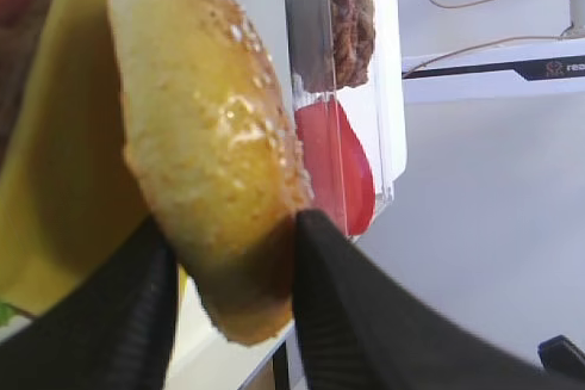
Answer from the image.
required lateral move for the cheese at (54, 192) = Left
